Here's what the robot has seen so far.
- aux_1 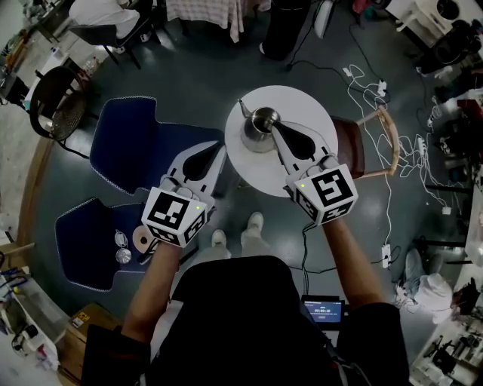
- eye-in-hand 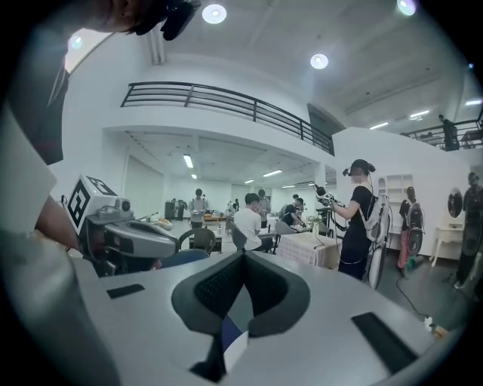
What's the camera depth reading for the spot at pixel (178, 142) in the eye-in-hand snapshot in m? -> 2.96 m
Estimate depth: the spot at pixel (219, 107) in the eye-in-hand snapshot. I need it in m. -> 2.40 m
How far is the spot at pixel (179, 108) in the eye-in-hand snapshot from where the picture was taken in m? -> 1.88 m
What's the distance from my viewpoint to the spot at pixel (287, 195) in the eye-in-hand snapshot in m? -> 7.89 m
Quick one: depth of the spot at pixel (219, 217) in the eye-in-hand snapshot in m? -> 7.03 m
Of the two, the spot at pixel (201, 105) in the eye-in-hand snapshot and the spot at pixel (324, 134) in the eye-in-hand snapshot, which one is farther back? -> the spot at pixel (324, 134) in the eye-in-hand snapshot
